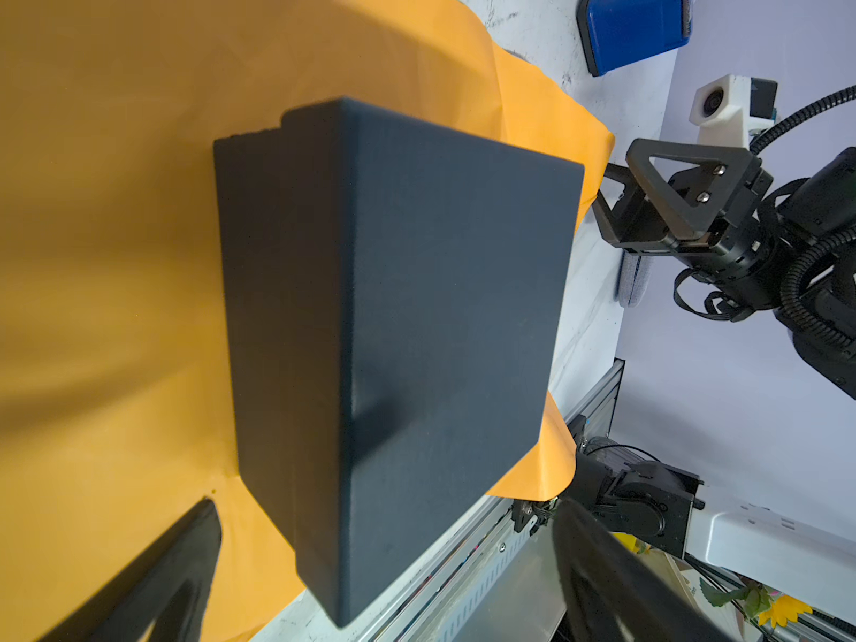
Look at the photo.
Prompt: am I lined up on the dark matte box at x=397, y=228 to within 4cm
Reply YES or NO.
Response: NO

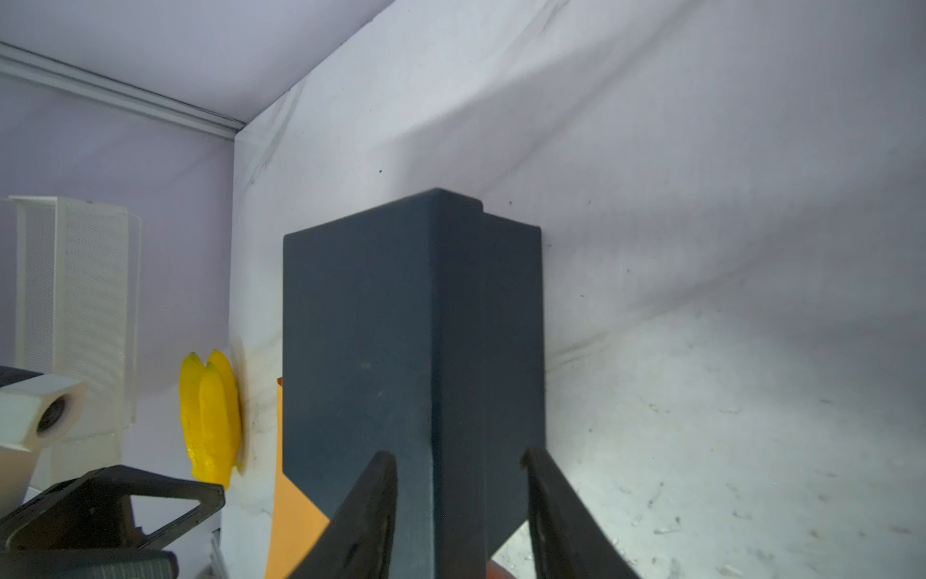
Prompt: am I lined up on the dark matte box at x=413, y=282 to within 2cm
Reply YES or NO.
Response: NO

